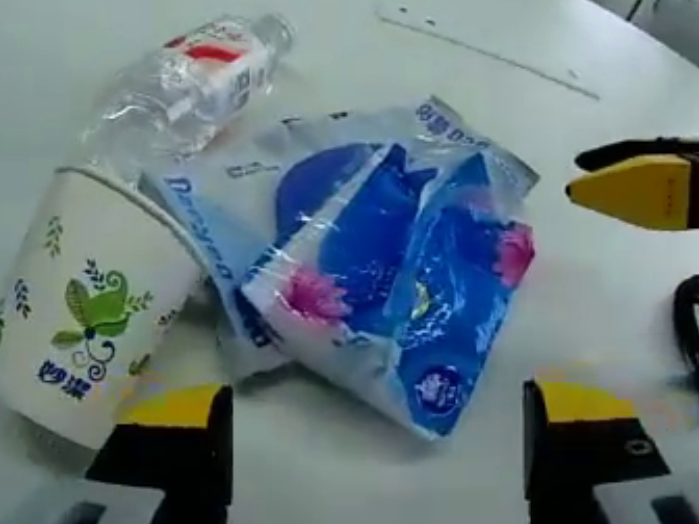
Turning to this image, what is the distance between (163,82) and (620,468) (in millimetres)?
228

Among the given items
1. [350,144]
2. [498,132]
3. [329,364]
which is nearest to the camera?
[329,364]

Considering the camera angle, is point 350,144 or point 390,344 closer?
point 390,344

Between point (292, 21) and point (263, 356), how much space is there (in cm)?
30.8

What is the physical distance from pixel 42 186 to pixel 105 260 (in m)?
0.121

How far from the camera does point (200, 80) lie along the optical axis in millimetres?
197

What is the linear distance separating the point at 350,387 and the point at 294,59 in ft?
0.840

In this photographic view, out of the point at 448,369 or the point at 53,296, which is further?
the point at 448,369

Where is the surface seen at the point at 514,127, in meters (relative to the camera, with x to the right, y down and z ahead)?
(0.141, -0.112, 0.341)

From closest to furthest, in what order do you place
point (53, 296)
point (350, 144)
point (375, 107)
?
point (53, 296) < point (350, 144) < point (375, 107)

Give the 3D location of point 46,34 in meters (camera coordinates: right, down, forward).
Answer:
(-0.254, -0.171, 0.258)

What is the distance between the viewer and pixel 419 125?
11.13 inches

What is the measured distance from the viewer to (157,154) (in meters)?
0.197

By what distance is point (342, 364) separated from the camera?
0.532 ft

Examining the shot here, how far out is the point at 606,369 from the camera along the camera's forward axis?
0.731 ft

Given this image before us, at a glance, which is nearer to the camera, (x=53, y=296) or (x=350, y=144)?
(x=53, y=296)

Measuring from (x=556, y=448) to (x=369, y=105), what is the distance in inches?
10.67

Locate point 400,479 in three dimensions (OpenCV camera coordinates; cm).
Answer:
(2.0, 9.2, 16.7)

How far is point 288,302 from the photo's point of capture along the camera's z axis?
0.172m

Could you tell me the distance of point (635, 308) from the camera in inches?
10.12

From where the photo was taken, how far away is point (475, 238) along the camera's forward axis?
22.3cm

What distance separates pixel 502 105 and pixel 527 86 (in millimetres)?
72

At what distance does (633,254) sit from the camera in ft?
0.950
